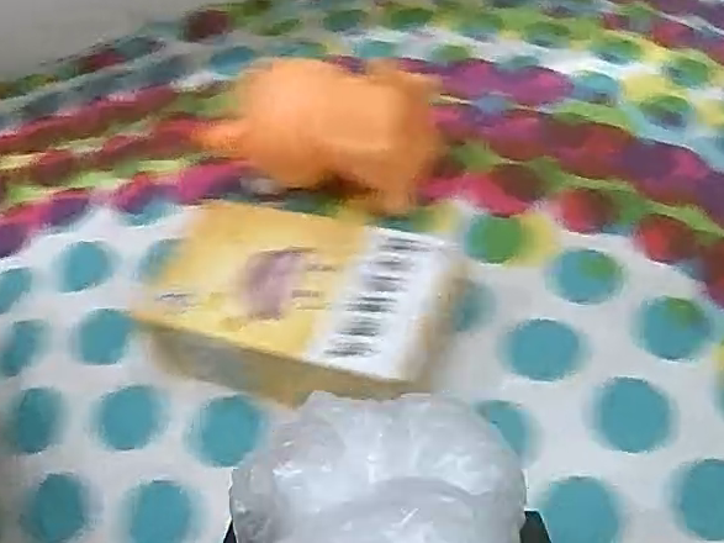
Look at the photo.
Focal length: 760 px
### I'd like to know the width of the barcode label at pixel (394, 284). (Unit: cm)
2.4 cm

